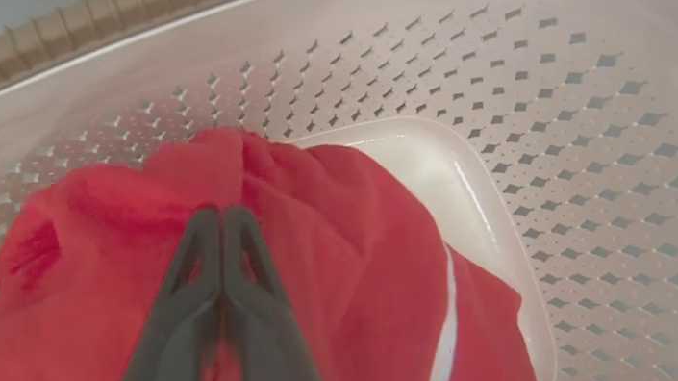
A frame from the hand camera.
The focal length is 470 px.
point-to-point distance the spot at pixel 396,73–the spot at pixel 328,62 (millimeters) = 45
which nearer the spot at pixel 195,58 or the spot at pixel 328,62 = spot at pixel 195,58
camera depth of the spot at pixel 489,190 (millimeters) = 298
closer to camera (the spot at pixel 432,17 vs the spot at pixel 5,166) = spot at pixel 5,166
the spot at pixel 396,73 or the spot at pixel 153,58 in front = spot at pixel 153,58
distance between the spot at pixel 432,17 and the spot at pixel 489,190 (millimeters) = 145
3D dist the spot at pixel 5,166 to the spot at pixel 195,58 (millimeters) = 68
